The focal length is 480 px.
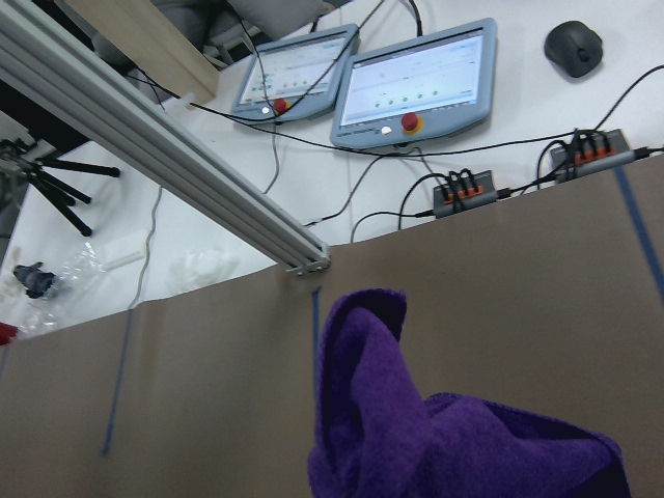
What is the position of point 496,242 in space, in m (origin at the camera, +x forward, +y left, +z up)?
(0.594, -0.202, 0.006)

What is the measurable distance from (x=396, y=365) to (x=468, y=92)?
721 millimetres

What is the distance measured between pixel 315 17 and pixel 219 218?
3.080 feet

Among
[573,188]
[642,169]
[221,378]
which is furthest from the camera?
[221,378]

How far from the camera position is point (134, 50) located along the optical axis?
1080 mm

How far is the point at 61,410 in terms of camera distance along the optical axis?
1.036m

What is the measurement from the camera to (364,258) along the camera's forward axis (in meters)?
0.703

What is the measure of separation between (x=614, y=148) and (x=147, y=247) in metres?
0.992

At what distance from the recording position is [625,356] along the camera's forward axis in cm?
46.2

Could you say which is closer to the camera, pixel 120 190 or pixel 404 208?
pixel 404 208

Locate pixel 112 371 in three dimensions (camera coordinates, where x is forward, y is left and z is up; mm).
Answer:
(979, 451, -254)

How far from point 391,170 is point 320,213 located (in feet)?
0.529

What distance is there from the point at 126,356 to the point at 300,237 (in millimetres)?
570

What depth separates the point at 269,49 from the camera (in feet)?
3.950

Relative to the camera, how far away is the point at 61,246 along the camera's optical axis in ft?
4.785

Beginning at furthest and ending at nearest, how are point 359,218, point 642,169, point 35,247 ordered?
point 35,247 → point 359,218 → point 642,169

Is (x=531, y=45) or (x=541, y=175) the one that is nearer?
(x=541, y=175)

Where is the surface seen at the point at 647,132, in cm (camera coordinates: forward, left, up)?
(61.9, -40.8, 14.9)

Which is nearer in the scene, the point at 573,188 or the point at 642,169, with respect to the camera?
the point at 642,169

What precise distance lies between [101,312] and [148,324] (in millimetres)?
271

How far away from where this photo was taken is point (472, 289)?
0.586 metres

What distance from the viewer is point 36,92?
0.383 m

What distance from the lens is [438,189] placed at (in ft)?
2.391
